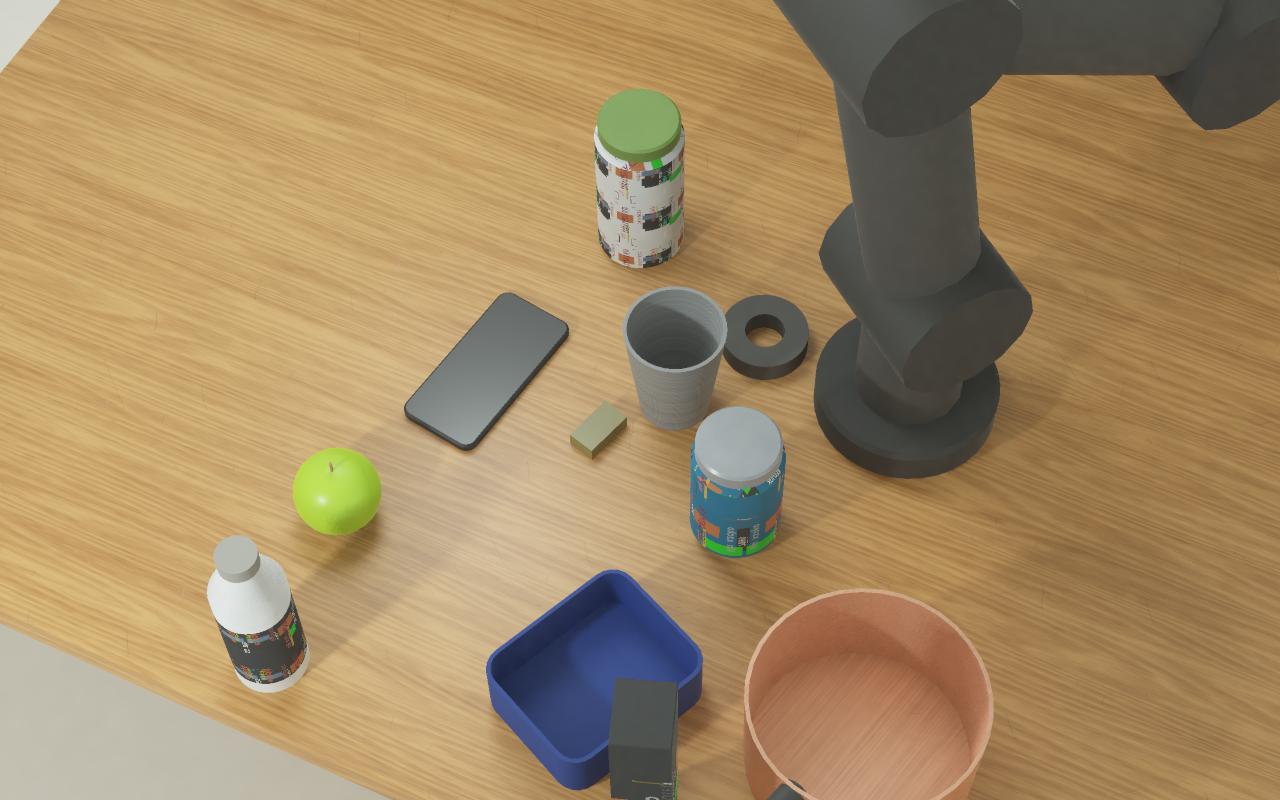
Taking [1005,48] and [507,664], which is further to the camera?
[507,664]

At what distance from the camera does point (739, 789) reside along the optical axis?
1531 mm

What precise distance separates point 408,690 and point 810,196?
0.555 meters

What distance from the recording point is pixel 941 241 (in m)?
1.449

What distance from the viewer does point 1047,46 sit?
4.379 feet

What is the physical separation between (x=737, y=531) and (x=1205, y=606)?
356mm

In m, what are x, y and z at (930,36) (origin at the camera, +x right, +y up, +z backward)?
(0.165, 0.207, -1.223)

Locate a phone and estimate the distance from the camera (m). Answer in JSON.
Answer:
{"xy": [486, 371], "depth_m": 1.718}

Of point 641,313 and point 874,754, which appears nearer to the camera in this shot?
point 874,754

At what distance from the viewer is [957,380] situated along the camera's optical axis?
5.189 ft

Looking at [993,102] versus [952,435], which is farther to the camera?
[993,102]

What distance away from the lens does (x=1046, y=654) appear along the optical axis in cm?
158.6

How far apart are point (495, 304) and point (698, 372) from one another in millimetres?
222

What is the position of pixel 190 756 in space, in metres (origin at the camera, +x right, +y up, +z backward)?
(-0.490, -0.389, -2.341)

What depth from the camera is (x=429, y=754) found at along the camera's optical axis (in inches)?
60.96

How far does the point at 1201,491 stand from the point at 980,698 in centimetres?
29.4

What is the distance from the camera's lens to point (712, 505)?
1571 mm

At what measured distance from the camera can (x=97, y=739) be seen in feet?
7.719

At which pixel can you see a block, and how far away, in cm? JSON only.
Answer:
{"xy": [598, 430], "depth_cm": 168.1}
